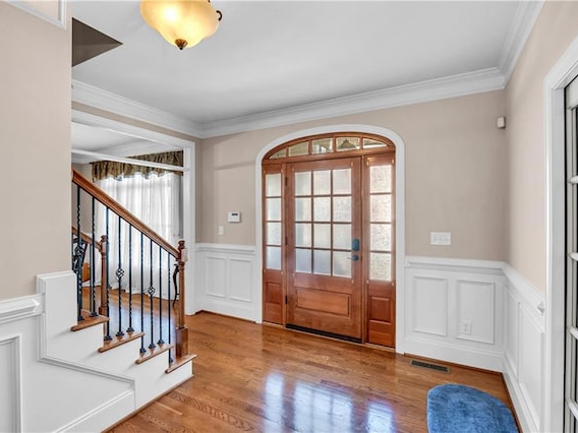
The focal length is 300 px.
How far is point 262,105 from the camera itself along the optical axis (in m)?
3.59

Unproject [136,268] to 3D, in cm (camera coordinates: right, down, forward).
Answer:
(-280, 97, 547)

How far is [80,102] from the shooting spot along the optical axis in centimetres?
298

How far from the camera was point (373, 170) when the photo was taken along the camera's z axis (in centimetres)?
333

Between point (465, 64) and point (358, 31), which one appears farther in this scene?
point (465, 64)

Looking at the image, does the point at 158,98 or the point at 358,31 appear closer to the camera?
the point at 358,31

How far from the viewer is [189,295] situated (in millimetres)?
4293

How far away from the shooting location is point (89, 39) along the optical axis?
2.20m

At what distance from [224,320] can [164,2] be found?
360cm

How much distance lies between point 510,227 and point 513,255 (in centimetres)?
25

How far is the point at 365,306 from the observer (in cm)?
338

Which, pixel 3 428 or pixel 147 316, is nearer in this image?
pixel 3 428

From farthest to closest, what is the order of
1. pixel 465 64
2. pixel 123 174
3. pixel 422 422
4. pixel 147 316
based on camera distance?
pixel 123 174, pixel 147 316, pixel 465 64, pixel 422 422

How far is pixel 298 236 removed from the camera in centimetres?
376

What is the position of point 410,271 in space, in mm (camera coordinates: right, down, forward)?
(1241, 569, 3138)

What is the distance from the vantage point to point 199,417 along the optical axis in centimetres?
212

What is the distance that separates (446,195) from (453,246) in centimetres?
50

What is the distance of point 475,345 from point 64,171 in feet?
11.8

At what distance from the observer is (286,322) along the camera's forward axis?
12.6 ft

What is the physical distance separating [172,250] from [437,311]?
2.58 metres

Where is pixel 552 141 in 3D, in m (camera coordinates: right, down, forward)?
(1.32, -0.37, 1.56)

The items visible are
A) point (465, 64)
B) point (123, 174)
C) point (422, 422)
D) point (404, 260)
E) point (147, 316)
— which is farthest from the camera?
point (123, 174)

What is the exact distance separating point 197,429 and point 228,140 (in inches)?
132
